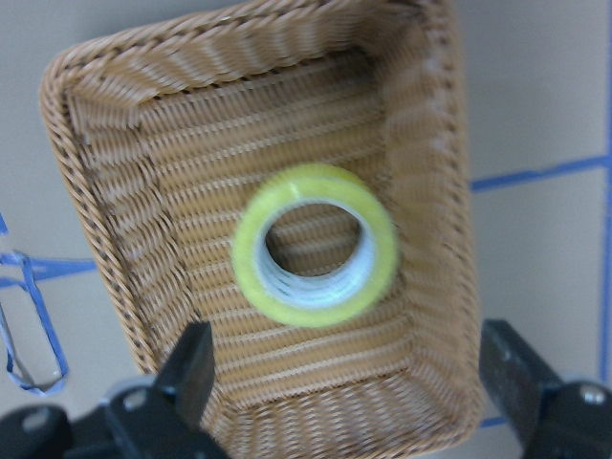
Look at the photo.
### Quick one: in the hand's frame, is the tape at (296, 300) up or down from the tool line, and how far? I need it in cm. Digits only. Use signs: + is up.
-4.5

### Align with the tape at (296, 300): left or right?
left

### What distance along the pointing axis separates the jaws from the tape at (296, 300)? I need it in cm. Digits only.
15.1

